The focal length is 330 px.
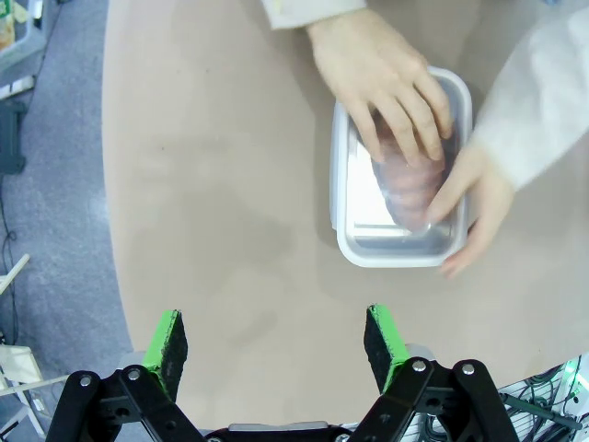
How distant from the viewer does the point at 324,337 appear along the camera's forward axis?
15.13 inches

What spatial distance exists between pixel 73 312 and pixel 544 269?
1722mm

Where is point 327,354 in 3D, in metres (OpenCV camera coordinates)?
(0.049, 0.155, 0.389)

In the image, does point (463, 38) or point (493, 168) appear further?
point (463, 38)

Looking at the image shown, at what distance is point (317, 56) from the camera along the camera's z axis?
26.5 cm

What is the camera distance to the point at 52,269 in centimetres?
130.0

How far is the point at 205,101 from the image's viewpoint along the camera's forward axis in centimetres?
33.1

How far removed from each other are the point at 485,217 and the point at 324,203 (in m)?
0.17

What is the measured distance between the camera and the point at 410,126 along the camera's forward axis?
26.1cm

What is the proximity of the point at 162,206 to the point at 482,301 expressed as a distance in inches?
16.22

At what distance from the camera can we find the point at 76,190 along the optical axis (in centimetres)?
124.9

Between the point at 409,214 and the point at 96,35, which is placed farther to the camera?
the point at 96,35

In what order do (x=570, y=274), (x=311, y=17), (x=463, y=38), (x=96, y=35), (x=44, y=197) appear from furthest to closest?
(x=44, y=197) > (x=96, y=35) > (x=570, y=274) > (x=463, y=38) > (x=311, y=17)

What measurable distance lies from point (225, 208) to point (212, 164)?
0.162 ft

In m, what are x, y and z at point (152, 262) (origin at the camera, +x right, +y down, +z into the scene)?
(-0.156, 0.040, 0.363)

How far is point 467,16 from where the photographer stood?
31.0cm

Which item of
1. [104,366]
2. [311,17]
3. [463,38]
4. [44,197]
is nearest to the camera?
[311,17]

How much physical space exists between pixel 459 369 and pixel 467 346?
0.38 m

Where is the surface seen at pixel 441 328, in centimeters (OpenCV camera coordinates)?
(19.7, 12.8, 38.5)

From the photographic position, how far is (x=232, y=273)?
367 millimetres

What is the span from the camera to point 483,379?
84 mm

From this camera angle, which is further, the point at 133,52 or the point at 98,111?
the point at 98,111

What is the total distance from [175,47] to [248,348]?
360 mm
